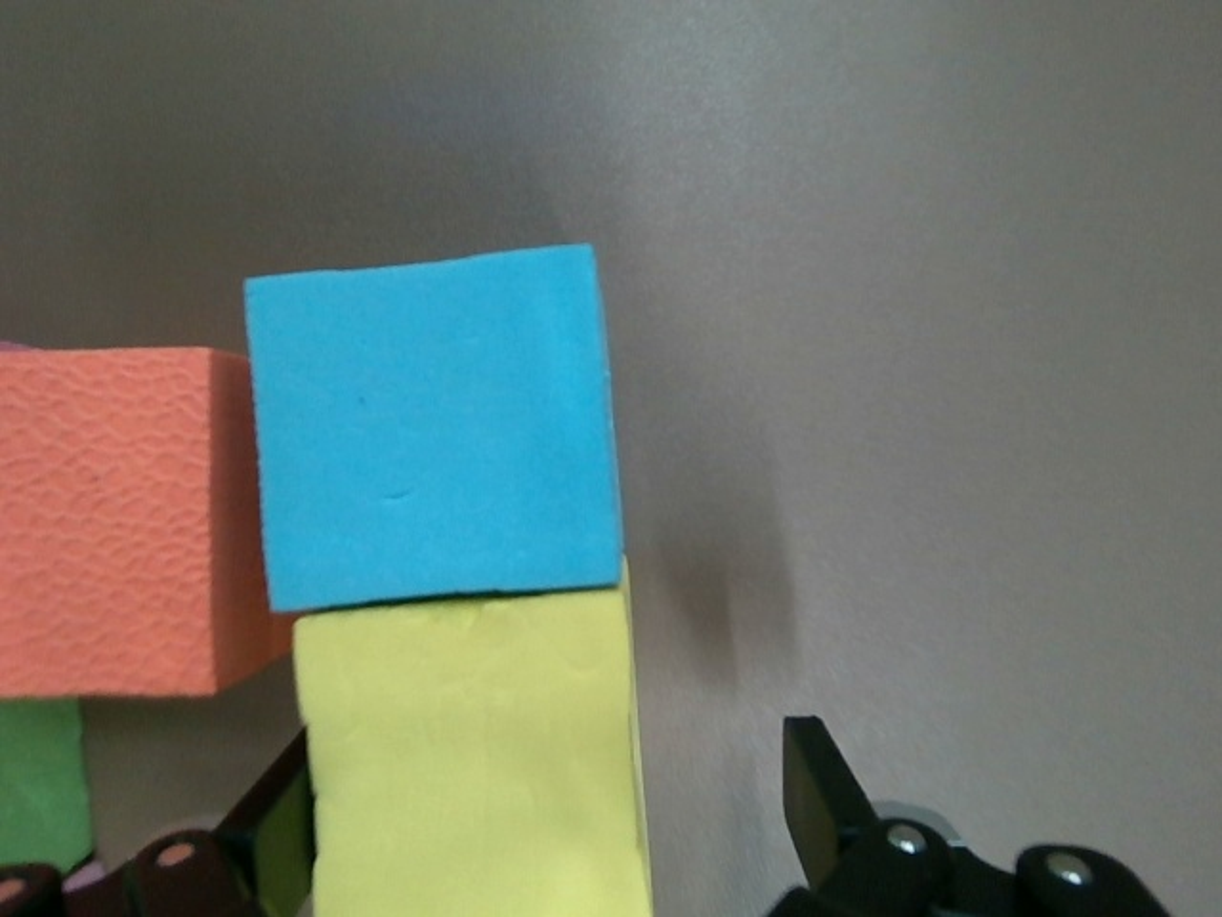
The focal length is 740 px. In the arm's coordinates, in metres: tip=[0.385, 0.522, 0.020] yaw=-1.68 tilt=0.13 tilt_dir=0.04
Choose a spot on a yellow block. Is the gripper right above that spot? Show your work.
Yellow block: pixel (468, 767)
Where the gripper would land: (567, 730)
Offset right in the image ≈ -0.014 m
Offset up in the image ≈ 0.008 m (measured parallel to the ground, though from here the point appears below the landing spot)
Image right, in the arm's axes = (cos(yaw), sin(yaw)) = (cos(-1.68), sin(-1.68)) = (-0.109, -0.994)
Image up, in the arm's axes = (-sin(yaw), cos(yaw)) = (0.994, -0.109)
Move = offset right × image right + offset up × image up = -0.014 × (-0.109, -0.994) + 0.008 × (0.994, -0.109) = (0.009, 0.013) m
New position = tip + move = (0.385, 0.522) + (0.009, 0.013) = (0.394, 0.535) m
Length of the move = √(0.009² + 0.013²) = 0.016 m
Lined up (within 0.02 m)? 0.016 < 0.02, so yes
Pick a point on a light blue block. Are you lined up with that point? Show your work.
Light blue block: pixel (436, 430)
Where the gripper would land: (567, 730)
Offset right in the image ≈ -0.019 m
Offset up in the image ≈ 0.064 m
Image right, in the arm's axes = (cos(yaw), sin(yaw)) = (cos(-1.68), sin(-1.68)) = (-0.109, -0.994)
Image up, in the arm's axes = (-sin(yaw), cos(yaw)) = (0.994, -0.109)
Move = offset right × image right + offset up × image up = -0.019 × (-0.109, -0.994) + 0.064 × (0.994, -0.109) = (0.066, 0.012) m
New position = tip + move = (0.385, 0.522) + (0.066, 0.012) = (0.451, 0.534) m
Length of the move = √(0.066² + 0.012²) = 0.067 m
Lined up (within 0.02 m)? 0.067 ≥ 0.02, so no
